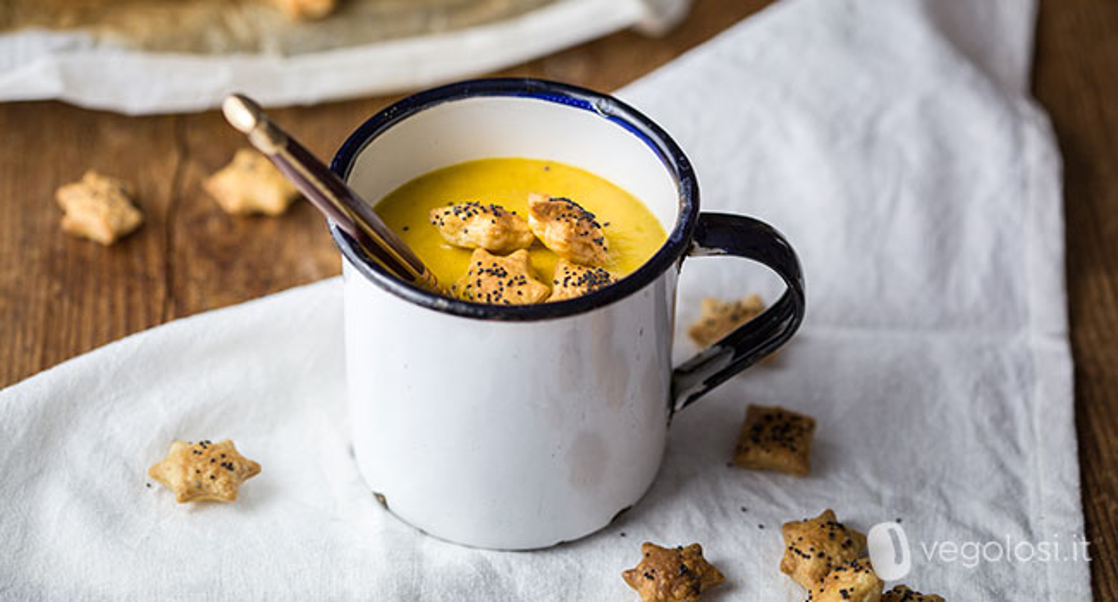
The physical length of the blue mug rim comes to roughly 3.5 in.
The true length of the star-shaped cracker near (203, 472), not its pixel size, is 1.1 in.
